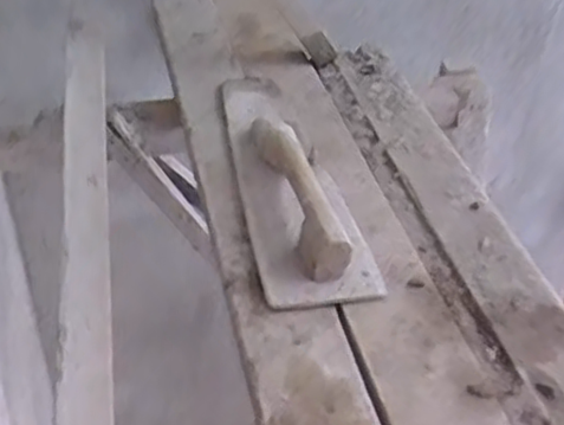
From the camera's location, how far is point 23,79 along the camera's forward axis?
1.815 metres

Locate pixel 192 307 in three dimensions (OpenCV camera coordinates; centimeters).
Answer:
(-27.4, 28.9, 250.8)

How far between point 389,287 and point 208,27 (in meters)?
0.699

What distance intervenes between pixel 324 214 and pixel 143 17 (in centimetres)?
100.5

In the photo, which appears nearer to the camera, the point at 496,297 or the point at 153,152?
the point at 496,297

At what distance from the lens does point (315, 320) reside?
895 millimetres

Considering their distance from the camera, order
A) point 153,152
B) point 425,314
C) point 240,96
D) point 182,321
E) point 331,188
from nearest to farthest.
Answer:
point 425,314
point 331,188
point 240,96
point 153,152
point 182,321

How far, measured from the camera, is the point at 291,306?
0.894 metres

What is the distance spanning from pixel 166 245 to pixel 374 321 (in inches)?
62.06

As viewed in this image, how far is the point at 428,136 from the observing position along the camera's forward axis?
3.814ft

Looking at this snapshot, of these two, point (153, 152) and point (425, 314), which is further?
point (153, 152)

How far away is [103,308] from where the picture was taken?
813mm

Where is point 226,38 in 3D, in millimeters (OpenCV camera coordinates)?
(-97, -305, 1429)

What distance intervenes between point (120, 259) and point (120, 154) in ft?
3.920

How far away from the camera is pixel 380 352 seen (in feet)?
2.813

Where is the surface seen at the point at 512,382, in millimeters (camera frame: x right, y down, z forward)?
(235, 173, 831)

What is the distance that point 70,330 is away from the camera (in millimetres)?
782

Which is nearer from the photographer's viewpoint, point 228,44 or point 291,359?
point 291,359

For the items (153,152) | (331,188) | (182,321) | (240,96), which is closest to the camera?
(331,188)

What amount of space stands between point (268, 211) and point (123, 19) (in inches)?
36.16

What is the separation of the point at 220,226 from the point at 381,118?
35.3 cm

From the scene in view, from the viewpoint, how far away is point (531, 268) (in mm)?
947

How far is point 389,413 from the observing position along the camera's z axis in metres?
0.803
